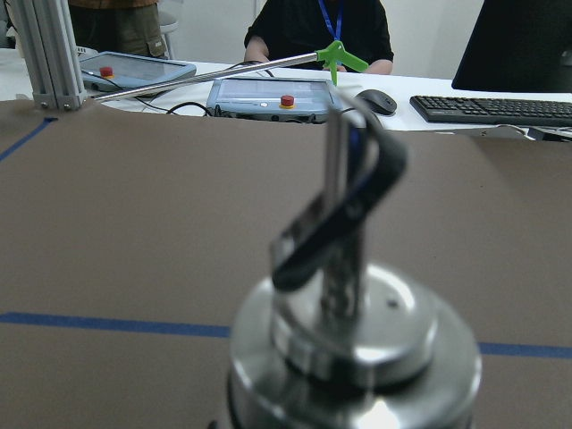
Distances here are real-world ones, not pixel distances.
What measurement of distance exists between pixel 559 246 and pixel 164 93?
855 mm

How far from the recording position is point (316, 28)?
1534 millimetres

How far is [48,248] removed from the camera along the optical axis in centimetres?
35.9

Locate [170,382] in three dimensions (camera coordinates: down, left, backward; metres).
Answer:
(0.107, 0.074, -0.262)

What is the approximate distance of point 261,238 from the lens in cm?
39.0

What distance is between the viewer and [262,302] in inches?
8.28

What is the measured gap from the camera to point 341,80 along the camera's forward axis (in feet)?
3.813

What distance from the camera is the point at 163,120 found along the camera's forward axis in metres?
0.603

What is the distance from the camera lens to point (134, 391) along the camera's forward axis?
10.01 inches

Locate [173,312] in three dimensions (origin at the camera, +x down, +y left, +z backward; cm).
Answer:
(7.4, 8.5, -30.9)

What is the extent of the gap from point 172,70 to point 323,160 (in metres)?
0.690

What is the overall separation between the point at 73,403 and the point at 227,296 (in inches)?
4.86

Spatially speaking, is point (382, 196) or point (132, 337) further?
point (132, 337)

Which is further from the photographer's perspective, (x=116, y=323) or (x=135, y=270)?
(x=135, y=270)

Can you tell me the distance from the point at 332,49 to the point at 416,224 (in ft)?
2.448

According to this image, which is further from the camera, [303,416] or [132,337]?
[132,337]

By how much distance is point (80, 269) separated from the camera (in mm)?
340

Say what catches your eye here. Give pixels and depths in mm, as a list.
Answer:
- keyboard (500, 109): 994 mm
- seated person (317, 27): 1535 mm
